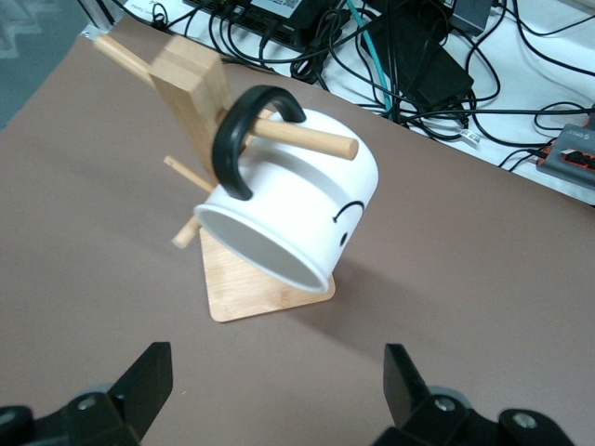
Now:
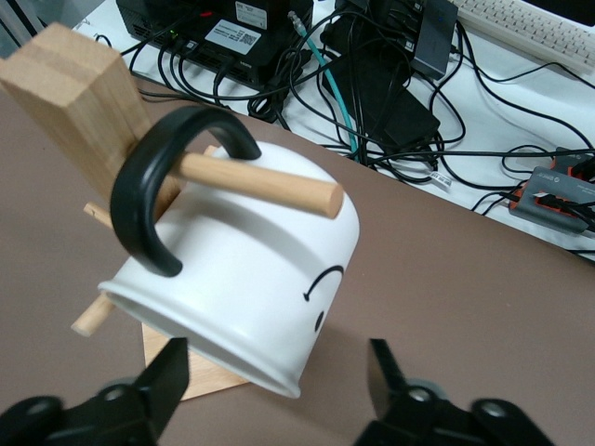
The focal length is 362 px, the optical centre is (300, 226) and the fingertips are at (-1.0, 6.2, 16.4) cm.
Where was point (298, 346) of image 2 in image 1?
[328, 252]
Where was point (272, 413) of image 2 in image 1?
[309, 333]
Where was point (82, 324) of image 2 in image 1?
[179, 239]
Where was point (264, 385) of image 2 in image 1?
[304, 287]
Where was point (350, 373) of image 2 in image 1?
[376, 305]
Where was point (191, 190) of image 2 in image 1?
[257, 143]
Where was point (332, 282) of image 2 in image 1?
[354, 213]
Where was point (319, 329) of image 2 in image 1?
[344, 245]
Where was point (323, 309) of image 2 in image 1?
[346, 231]
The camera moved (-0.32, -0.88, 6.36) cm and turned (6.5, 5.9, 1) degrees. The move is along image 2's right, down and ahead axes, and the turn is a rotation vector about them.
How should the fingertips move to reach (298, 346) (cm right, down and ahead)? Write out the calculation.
Match in image 1: (328, 252)
Lens distortion: small
With the camera's turn undone = (328, 252) rotated by (-6.5, -5.9, -1) degrees = (292, 294)
Disparity in y = 294 - 346 = -52 px
Pixels from centre = 294 - 226 = 68 px
Depth = (focal length × move down - pixels from centre × move ahead) / disparity = (362 × (-0.88) - 68 × 6.36) / (-52) = (-318.56 - 432.48) / (-52) = -751.04 / (-52) = 14.4 cm
Right of the camera = (x - centre x) × depth / focal length = (298 - 300) × 14.4 / 362 = -0.1 cm
Down from the camera = (y - centre y) × depth / focal length = (346 - 226) × 14.4 / 362 = 4.8 cm
Offset = (right, down, depth) - fingertips = (-0.1, 4.8, 14.4) - (-1.0, 6.2, 16.4) = (0.9, -1.4, -2.0) cm
Between the fingers? maybe
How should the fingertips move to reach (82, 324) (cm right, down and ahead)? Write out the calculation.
Match in image 1: (179, 239)
Lens distortion: small
With the camera's turn undone = (179, 239) rotated by (-6.5, -5.9, -1) degrees = (135, 284)
Disparity in x = 135 - 82 = 53 px
Pixels from centre = 135 - 300 = -165 px
Depth = (focal length × move right - pixels from centre × move ahead) / disparity = (362 × (-0.32) - (-165) × 6.36) / 53 = (-115.84 - (-1049.4)) / 53 = 933.56 / 53 = 17.6 cm
Right of the camera = (x - centre x) × depth / focal length = (82 - 300) × 17.6 / 362 = -10.6 cm
Down from the camera = (y - centre y) × depth / focal length = (324 - 226) × 17.6 / 362 = 4.8 cm
Offset = (right, down, depth) - fingertips = (-10.6, 4.8, 17.6) - (-1.0, 6.2, 16.4) = (-9.6, -1.4, 1.2) cm
Between the fingers? no
